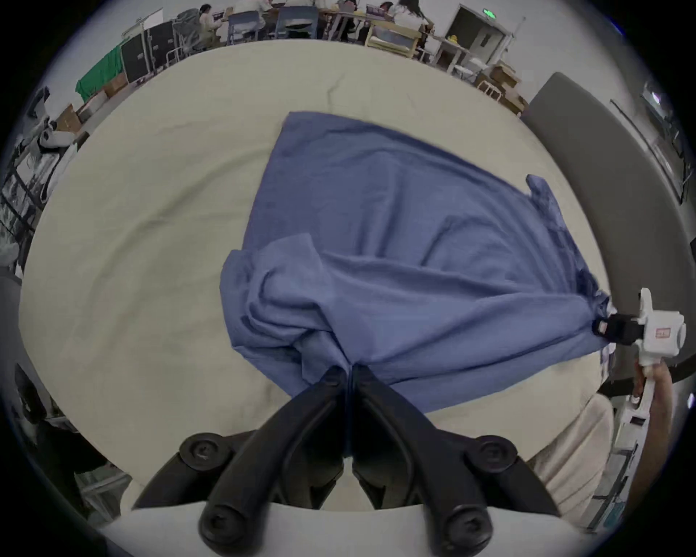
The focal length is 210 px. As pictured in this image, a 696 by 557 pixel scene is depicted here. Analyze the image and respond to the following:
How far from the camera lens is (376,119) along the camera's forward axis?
0.260m

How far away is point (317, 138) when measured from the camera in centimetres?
22.7

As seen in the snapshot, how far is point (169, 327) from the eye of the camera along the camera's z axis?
13.4cm

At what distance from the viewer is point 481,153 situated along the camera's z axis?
1.003 ft

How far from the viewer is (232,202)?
174mm

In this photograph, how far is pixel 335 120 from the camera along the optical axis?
0.240 m

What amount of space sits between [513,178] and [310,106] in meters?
0.418

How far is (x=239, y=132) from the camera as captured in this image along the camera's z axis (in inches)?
7.96

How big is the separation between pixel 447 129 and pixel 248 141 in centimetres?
36.1

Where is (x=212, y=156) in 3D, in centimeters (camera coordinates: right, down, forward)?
(-16.2, -14.8, 18.2)

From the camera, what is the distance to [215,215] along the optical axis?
0.166 meters

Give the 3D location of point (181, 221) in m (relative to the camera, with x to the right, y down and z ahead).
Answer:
(-0.165, -0.057, 0.154)

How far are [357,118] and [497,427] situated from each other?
446 mm

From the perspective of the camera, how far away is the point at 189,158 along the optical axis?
176 millimetres

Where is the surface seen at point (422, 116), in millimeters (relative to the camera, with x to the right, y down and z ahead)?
(144, -316, 301)

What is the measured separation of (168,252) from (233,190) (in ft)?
0.295
